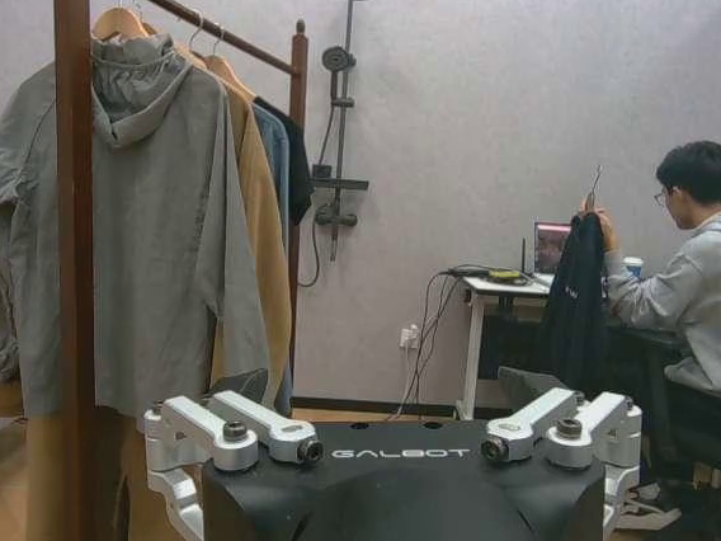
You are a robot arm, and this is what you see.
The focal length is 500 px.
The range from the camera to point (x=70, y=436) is 884 millimetres.
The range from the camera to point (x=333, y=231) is 2338 millimetres.
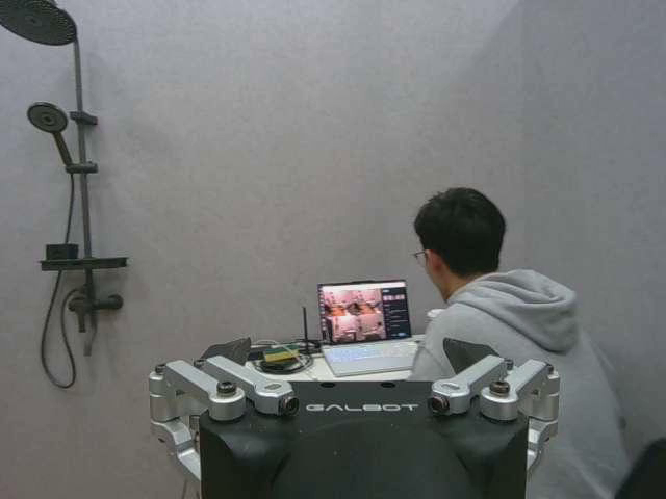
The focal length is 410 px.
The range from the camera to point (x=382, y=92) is 1724 millimetres.
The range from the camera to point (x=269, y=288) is 1709 millimetres.
